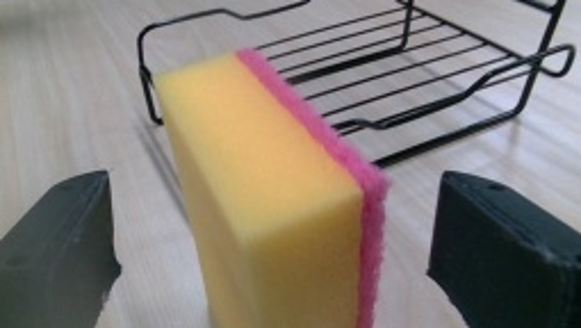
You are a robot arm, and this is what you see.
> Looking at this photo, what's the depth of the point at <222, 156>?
4.2 inches
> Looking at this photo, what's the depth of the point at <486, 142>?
11.5 inches
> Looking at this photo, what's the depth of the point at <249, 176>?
4.0 inches
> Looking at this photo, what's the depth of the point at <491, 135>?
11.7 inches
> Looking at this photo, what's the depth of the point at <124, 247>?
9.1 inches
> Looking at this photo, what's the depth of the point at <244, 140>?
4.3 inches
